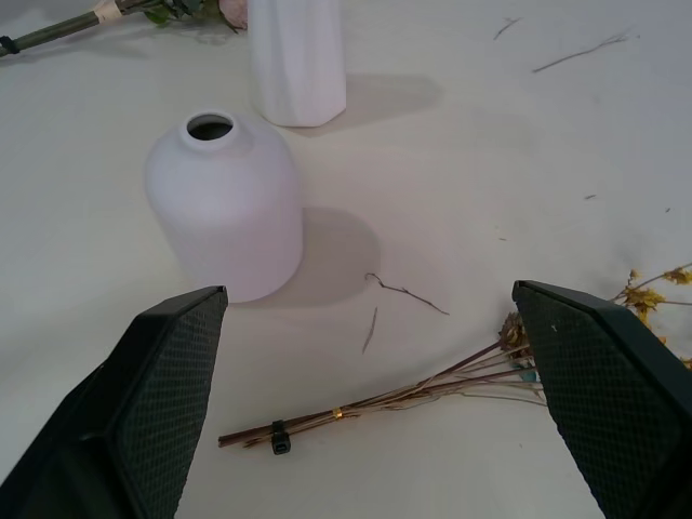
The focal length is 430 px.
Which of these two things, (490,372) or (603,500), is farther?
(490,372)

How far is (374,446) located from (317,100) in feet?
0.753

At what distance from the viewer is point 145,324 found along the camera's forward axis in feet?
0.245

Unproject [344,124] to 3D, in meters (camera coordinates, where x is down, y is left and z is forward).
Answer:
(-0.105, -0.004, 0.333)

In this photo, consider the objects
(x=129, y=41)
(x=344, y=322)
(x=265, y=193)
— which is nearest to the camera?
(x=265, y=193)

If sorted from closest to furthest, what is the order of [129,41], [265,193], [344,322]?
1. [265,193]
2. [344,322]
3. [129,41]

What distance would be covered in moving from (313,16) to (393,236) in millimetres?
146

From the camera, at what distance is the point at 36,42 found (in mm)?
350

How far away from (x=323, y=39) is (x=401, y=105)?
0.314 feet

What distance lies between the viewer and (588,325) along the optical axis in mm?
74

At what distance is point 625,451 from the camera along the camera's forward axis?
0.213 feet

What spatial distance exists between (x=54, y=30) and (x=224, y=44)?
0.136m

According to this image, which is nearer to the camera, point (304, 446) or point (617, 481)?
point (617, 481)

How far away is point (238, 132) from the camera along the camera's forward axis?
17.9cm

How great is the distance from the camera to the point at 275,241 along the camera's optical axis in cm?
20.7

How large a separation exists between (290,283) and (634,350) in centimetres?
20.1

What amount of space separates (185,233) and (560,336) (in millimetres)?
156

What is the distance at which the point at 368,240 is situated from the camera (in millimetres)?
271

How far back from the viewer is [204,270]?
0.213 metres

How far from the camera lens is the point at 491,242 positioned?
0.274m

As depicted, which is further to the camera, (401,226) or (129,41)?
(129,41)

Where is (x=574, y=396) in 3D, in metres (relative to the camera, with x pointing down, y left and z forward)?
(0.026, -0.044, 0.078)

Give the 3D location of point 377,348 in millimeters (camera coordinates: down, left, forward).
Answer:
(49, -21, 233)
